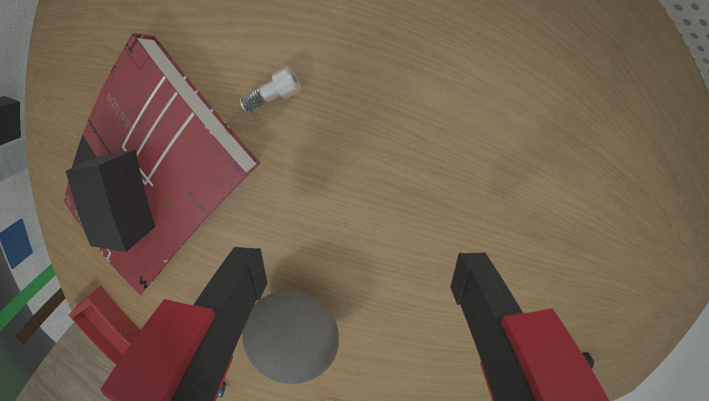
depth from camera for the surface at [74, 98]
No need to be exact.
13 cm
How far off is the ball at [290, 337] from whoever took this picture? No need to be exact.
14 cm
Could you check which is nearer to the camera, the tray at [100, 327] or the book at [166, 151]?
the book
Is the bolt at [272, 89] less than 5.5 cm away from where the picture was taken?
no
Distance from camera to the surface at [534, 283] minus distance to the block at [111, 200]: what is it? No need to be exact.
8 cm
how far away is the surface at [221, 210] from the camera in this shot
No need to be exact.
17 cm
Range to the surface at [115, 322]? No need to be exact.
21 cm
